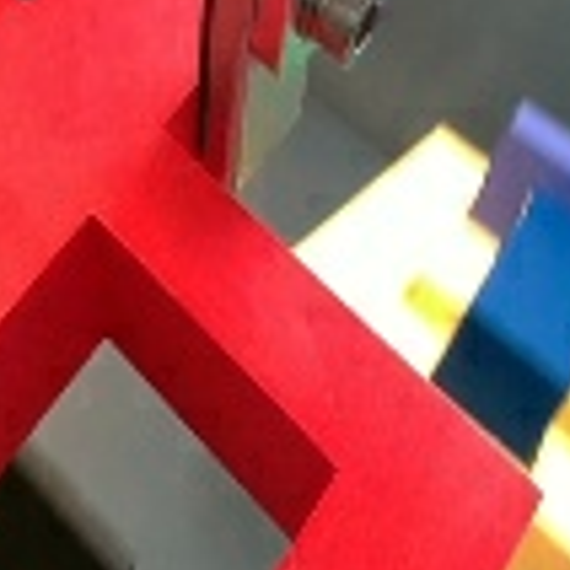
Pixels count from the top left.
As seen in the photo, which lies farther from the camera: the spot at pixel 34,115 or the spot at pixel 475,379? Use a full sentence.
Answer:
Comparing the spot at pixel 475,379 and the spot at pixel 34,115, the more distant object is the spot at pixel 475,379.
i need the depth for the spot at pixel 535,540
Use a full sentence.
Answer:
Seen from the camera, the spot at pixel 535,540 lies at a depth of 289 millimeters.
I'd like the distance from the camera to the spot at pixel 180,158. Use a full sentence.
Answer:
The spot at pixel 180,158 appears at a camera distance of 121 millimeters.
How far away does the spot at pixel 61,126 sit from the point where this was shot? Use a full sentence.
Answer:
The spot at pixel 61,126 has a depth from the camera of 120 millimeters.
Along the viewing direction, how far away is the spot at pixel 276,443? Use a full sentence.
Answer:
Seen from the camera, the spot at pixel 276,443 lies at a depth of 113 millimeters.
What is the distance between the camera and the spot at pixel 357,126? Use a full sentence.
Answer:
The distance from the camera to the spot at pixel 357,126 is 602 millimeters.
